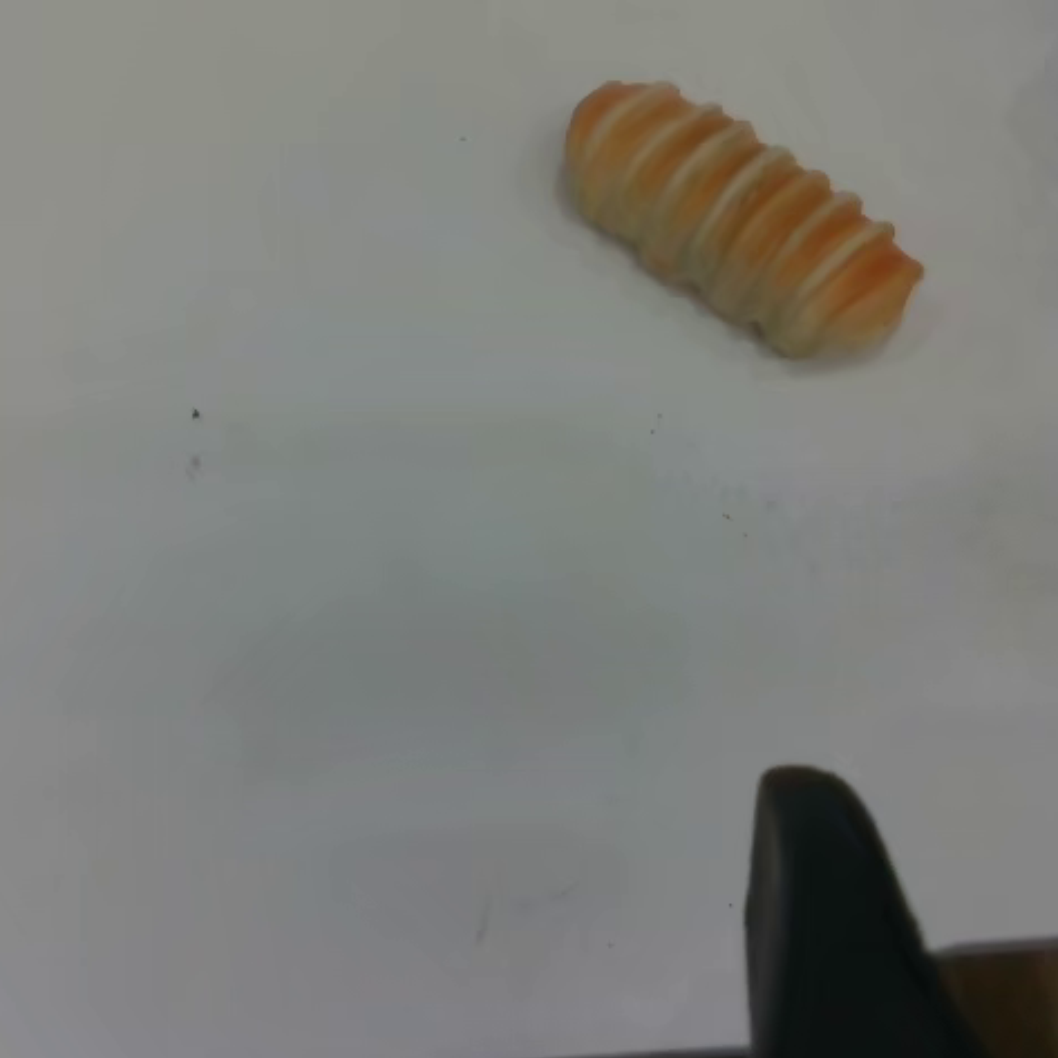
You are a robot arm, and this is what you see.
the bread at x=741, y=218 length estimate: 5.8in
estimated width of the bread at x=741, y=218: 2.4in
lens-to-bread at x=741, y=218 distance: 19.5in
